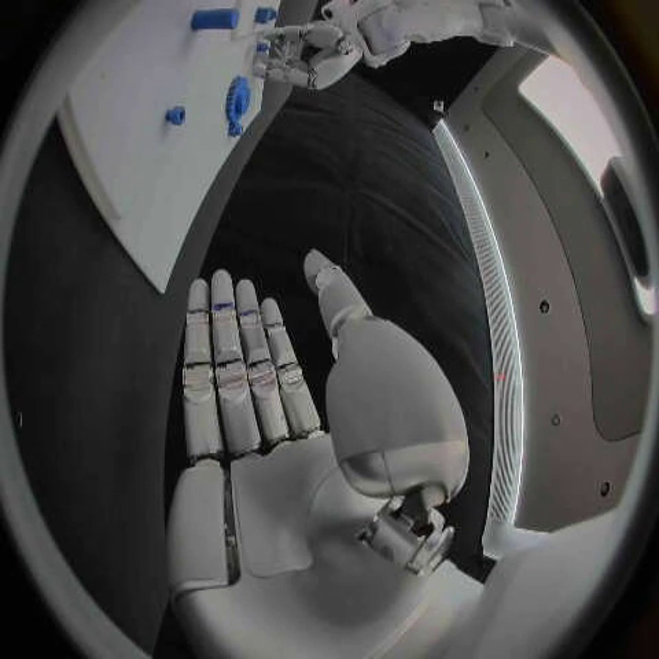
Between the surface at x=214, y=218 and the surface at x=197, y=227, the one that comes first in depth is the surface at x=197, y=227.
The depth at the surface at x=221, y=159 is 22.9 cm.
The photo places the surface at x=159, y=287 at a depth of 17.7 cm.
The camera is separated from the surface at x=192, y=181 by 18.3 cm.
